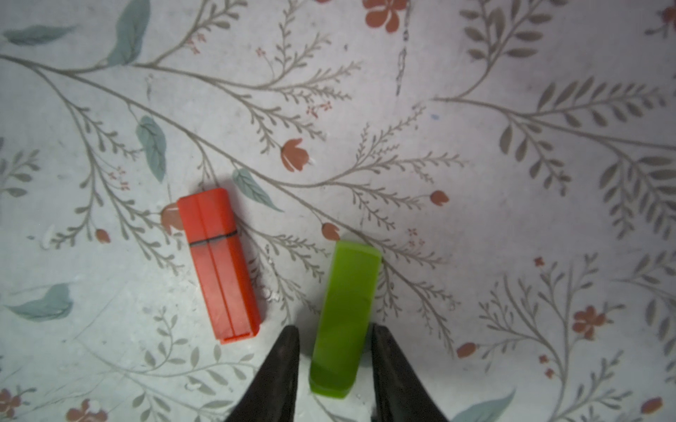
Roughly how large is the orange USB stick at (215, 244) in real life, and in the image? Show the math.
Actual span ≈ 5.5 cm
Opposite edges: (201, 193), (242, 339)
Span in the image = √((242 − 201)² + (339 − 193)²) = 152 px
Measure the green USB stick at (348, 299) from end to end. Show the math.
Actual span ≈ 5.8 cm
Opposite edges: (328, 395), (361, 244)
Span in the image = √((361 − 328)² + (395 − 244)²) = 155 px
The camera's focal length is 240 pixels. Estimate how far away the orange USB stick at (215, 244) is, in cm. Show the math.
Distance = focal length × actual span ÷ span in the image = 240 × 5.5 ÷ 152 = 8.7 cm
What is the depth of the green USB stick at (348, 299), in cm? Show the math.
Distance = focal length × actual span ÷ span in the image = 240 × 5.8 ÷ 155 = 9.0 cm
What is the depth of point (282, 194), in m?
0.09
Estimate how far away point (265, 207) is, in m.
0.09
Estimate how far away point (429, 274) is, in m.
0.10
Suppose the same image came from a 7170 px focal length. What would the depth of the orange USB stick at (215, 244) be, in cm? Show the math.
Distance = focal length × actual span ÷ span in the image = 7170 × 5.5 ÷ 152 = 259.4 cm
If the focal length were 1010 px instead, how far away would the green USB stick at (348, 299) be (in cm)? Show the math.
Distance = focal length × actual span ÷ span in the image = 1010 × 5.8 ÷ 155 = 37.8 cm
